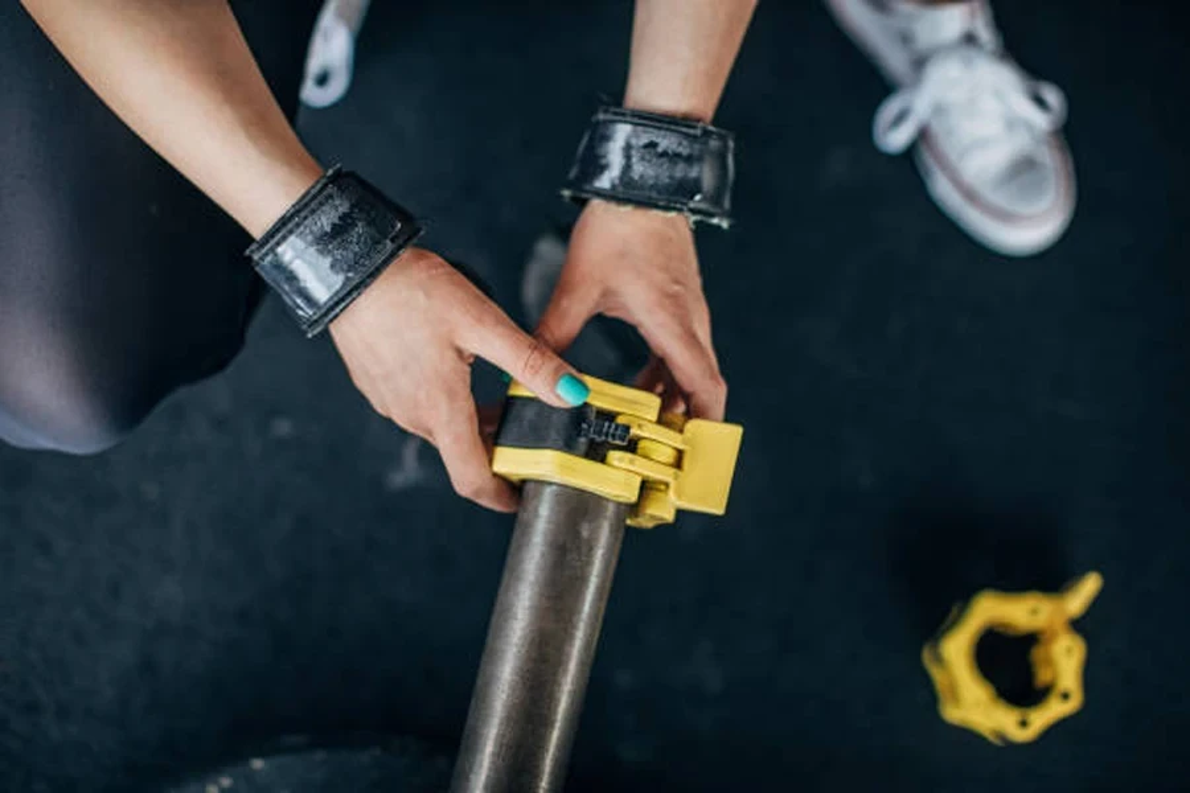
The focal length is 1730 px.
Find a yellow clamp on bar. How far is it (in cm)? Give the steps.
Pixel: (645, 463)
Opposite edges: (497, 442), (733, 468)
Span in pixels = sqrt((733 - 497)^2 + (468 - 442)^2) = 237 px
Physical span ≈ 11.3 cm
Depth = focal length * physical span / span in pixels = 1730 * 11.3 / 237 = 82.5 cm
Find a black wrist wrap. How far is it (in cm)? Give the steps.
Pixel: (331, 246)
Opposite edges: (279, 294), (385, 197)
Span in pixels = sqrt((385 - 279)^2 + (294 - 197)^2) = 144 px
Physical span ≈ 6.8 cm
Depth = focal length * physical span / span in pixels = 1730 * 6.8 / 144 = 81.7 cm
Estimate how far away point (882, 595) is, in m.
1.117
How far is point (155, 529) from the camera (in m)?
1.081
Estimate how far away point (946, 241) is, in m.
1.179
